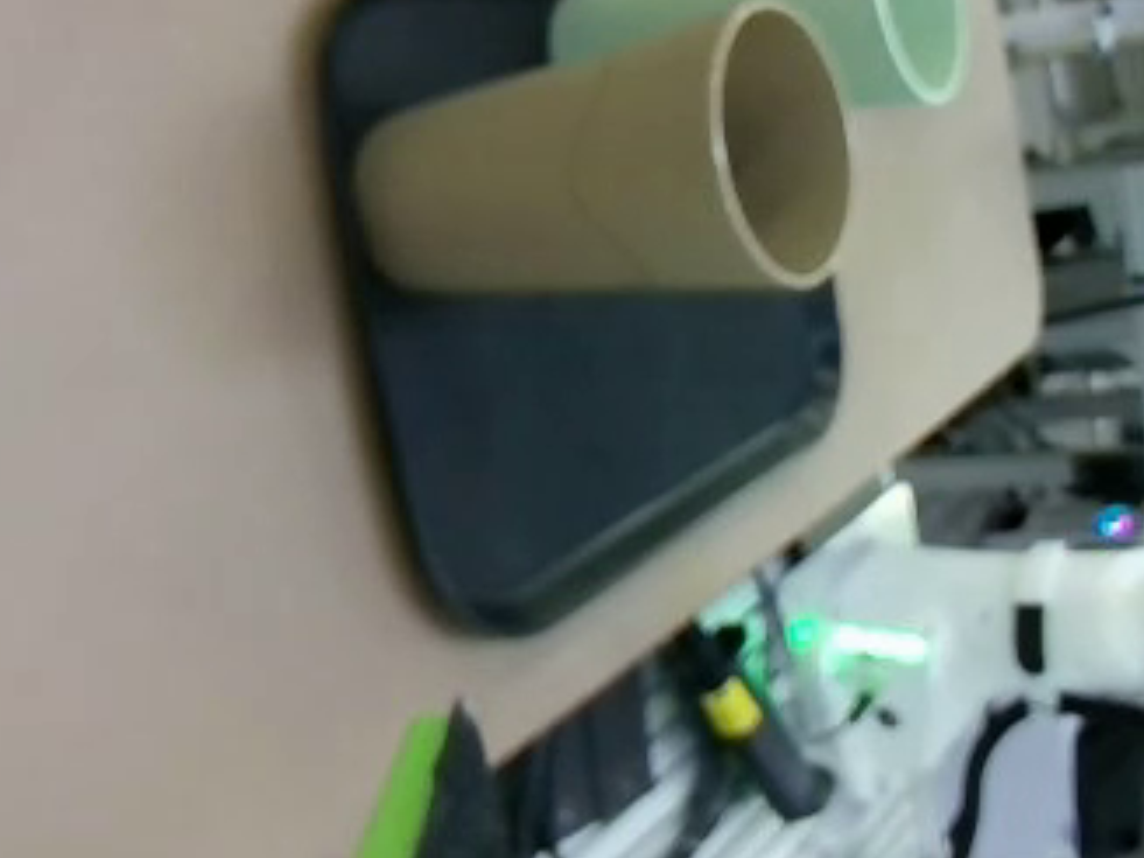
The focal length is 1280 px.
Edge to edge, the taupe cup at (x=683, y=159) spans 7 cm.
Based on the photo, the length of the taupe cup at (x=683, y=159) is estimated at 17 cm.
